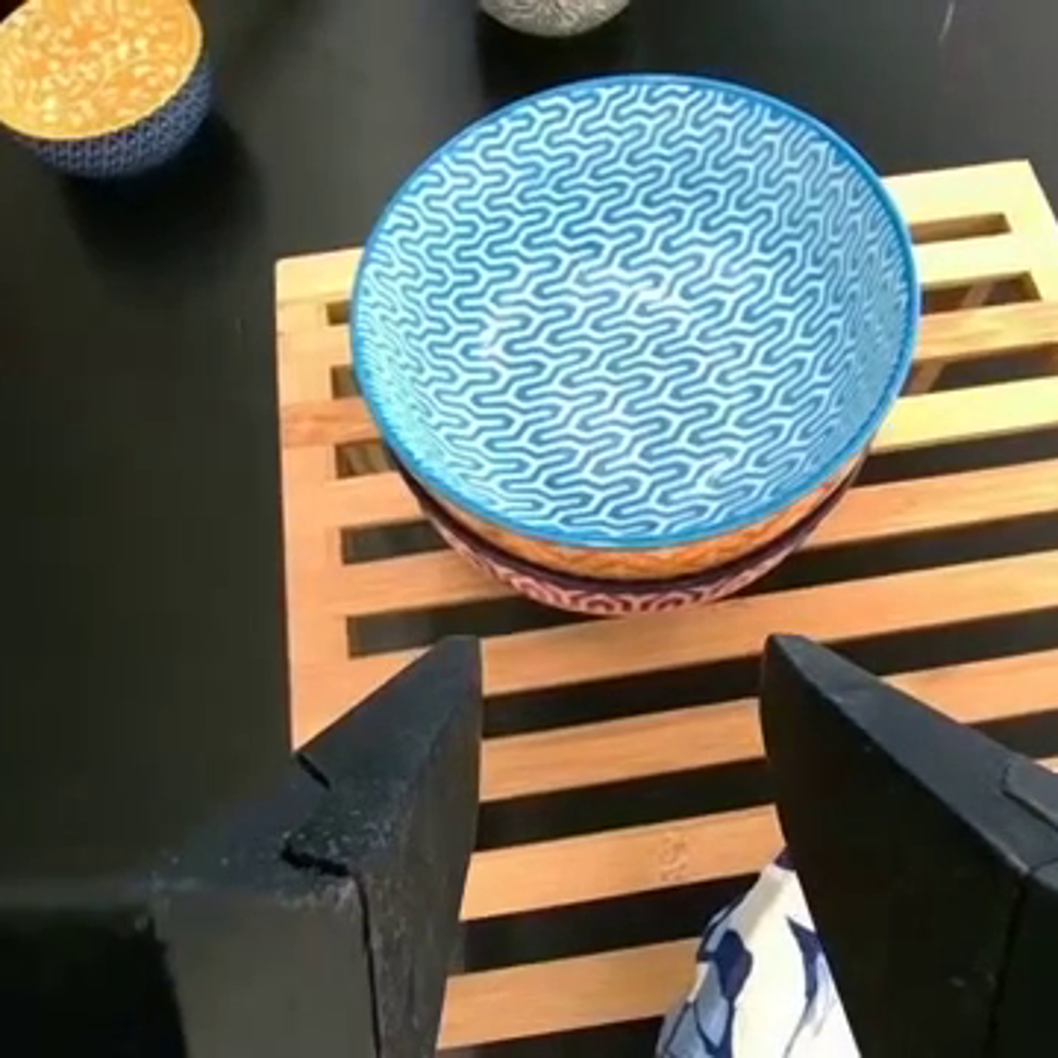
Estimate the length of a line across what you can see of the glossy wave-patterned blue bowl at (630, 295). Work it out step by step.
Actual size: about 12.4 cm
Edges: (493, 570), (758, 92)
Apparent size = sqrt((758 - 493)^2 + (570 - 92)^2) = 547 px
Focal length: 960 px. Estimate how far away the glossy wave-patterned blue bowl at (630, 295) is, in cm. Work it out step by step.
Distance = focal length * actual size / apparent size = 960 * 12.4 / 547 = 21.8 cm
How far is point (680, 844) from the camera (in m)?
0.231
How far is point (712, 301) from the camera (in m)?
0.221
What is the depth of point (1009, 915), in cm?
6.0
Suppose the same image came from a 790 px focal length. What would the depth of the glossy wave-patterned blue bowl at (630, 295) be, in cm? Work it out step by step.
Distance = focal length * actual size / apparent size = 790 * 12.4 / 547 = 17.9 cm
